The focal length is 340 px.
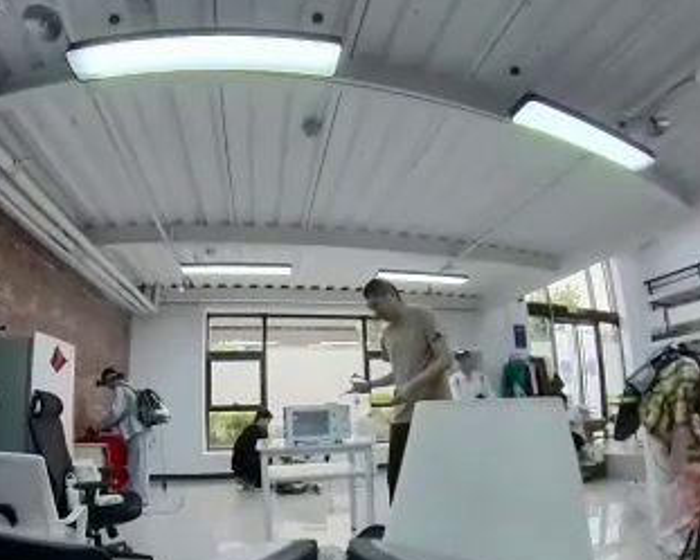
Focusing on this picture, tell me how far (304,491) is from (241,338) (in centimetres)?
222.9

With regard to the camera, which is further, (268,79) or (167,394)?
(167,394)

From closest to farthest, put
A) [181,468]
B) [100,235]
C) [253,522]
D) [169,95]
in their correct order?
[169,95], [253,522], [100,235], [181,468]

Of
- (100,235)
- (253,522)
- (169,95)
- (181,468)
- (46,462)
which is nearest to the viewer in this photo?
(46,462)

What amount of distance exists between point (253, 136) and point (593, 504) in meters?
4.204

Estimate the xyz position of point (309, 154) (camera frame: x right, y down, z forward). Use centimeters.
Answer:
(-30.4, -99.4, 269.6)

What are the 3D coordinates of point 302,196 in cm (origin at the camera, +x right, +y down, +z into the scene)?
(-42.9, -78.1, 321.4)

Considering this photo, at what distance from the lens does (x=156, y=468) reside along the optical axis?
3.731 metres

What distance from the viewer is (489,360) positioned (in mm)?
5055

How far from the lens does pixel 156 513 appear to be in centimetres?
246.6

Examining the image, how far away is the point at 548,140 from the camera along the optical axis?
2.508 meters

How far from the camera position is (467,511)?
8.56 inches

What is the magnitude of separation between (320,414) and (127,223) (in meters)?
2.876

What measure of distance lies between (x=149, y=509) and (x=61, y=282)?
2569 mm

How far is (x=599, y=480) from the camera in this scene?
9.794 ft

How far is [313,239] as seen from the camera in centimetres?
368.2

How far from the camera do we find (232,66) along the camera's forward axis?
150.1 cm

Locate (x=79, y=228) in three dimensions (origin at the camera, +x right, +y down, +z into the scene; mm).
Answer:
(-2799, -700, 3079)

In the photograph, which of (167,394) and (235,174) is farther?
(167,394)

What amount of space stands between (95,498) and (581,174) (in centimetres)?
433.5

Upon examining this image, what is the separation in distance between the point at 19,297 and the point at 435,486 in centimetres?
344.1

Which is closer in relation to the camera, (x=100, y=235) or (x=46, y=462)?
(x=46, y=462)

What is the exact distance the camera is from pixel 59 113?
6.157 ft
